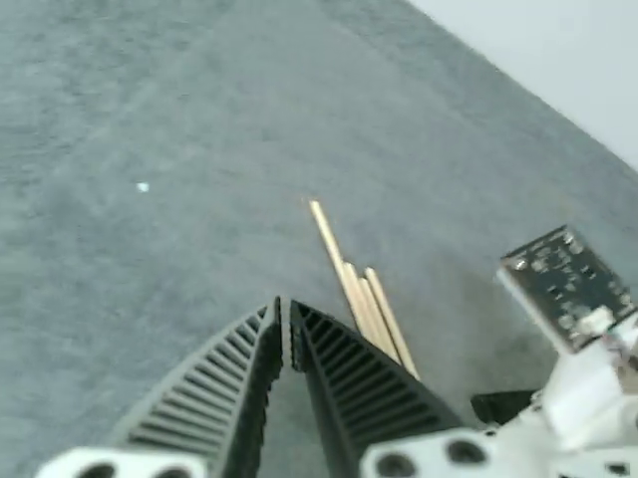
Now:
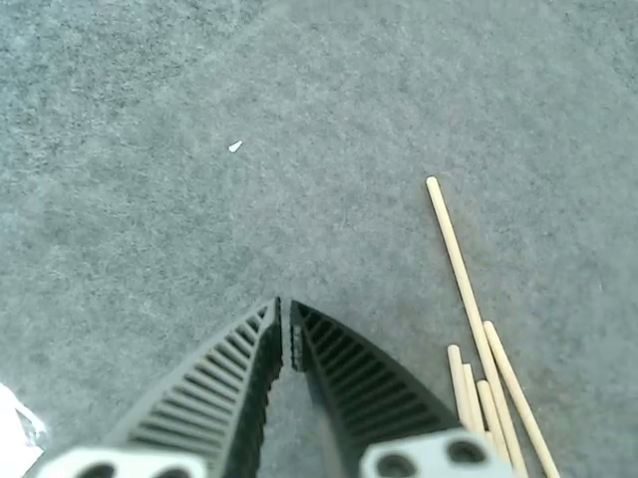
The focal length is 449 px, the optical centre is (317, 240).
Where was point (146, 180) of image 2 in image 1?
[54, 243]
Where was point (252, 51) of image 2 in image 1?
[131, 124]
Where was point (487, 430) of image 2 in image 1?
hidden
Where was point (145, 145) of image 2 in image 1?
[50, 214]
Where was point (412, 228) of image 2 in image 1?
[286, 247]
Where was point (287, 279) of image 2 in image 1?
[187, 304]
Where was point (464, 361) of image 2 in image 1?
hidden
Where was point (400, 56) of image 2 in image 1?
[259, 112]
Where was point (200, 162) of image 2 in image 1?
[101, 222]
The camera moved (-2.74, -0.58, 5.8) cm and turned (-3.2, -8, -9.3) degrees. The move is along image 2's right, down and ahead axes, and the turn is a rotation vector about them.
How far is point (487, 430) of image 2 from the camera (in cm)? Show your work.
Match in image 1: hidden, so can't triangulate
Depth ≈ 21.5 cm
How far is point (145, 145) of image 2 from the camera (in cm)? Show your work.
Match in image 1: (50, 214)
Lens distortion: small
With the camera's turn undone = (50, 214) rotated by (3.2, 8, 9.3) degrees = (136, 156)
Parallax in y = 156 - 145 = 11 px
Pixels from centre = 156 - 240 = -84 px
Depth = (focal length * move down - pixels from centre * move ahead) / parallax = (449 * (-0.58) - (-84) * 5.8) / 11 = (-260.42 - (-487.2)) / 11 = 226.78 / 11 = 20.6 cm
